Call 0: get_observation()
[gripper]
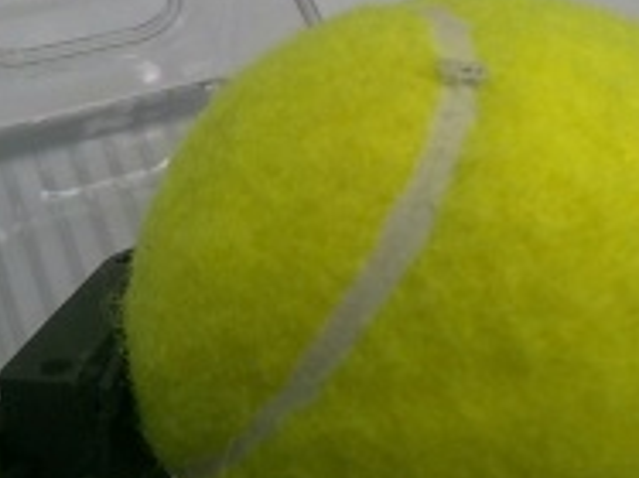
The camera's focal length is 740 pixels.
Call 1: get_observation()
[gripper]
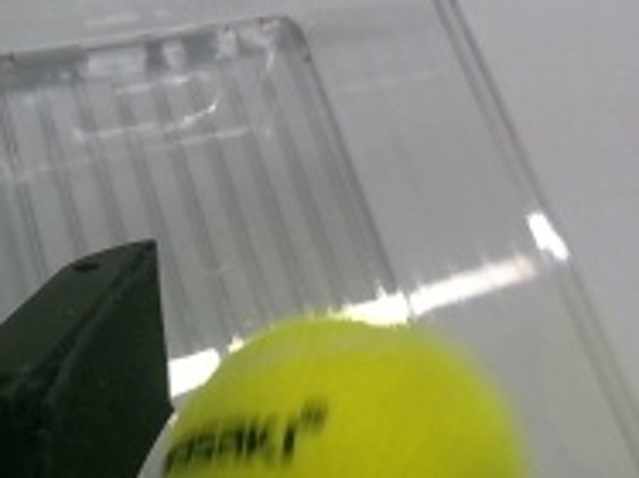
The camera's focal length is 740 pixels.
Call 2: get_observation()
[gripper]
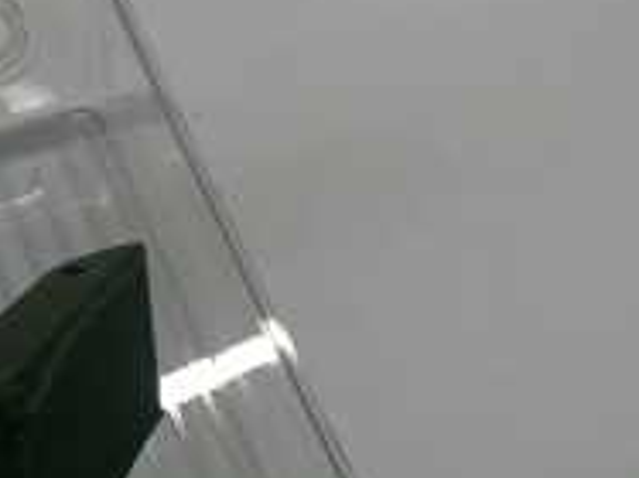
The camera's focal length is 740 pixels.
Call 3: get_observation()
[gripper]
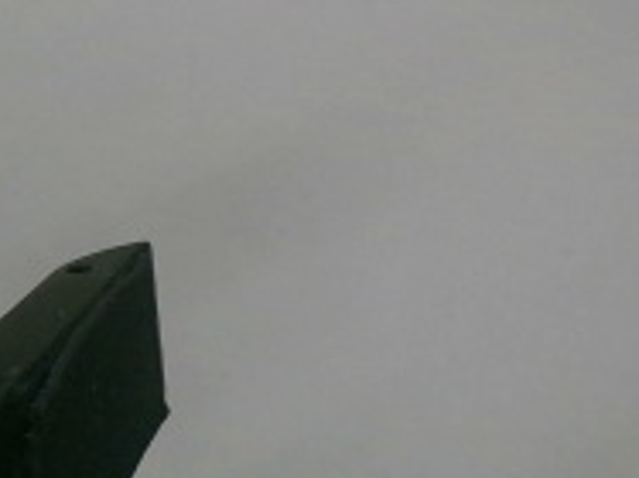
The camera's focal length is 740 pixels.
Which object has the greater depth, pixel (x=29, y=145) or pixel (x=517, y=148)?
pixel (x=517, y=148)
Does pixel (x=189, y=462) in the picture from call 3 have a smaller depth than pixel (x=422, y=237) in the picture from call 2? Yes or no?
yes
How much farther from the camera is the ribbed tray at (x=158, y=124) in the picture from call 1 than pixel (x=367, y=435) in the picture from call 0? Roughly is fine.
7 inches
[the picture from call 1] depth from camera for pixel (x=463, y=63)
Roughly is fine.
9 inches
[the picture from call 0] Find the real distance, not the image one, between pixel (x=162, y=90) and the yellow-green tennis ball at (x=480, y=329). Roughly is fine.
9 inches
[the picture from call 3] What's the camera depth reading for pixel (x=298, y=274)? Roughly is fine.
9 inches
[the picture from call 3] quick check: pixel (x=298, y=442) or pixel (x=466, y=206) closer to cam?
pixel (x=298, y=442)
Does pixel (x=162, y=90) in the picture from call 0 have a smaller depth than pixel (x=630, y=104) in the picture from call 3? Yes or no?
yes
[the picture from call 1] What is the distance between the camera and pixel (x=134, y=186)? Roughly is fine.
8 inches
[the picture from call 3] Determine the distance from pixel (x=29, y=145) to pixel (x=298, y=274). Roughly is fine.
4 inches
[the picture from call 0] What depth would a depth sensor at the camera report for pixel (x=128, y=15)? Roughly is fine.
10 inches
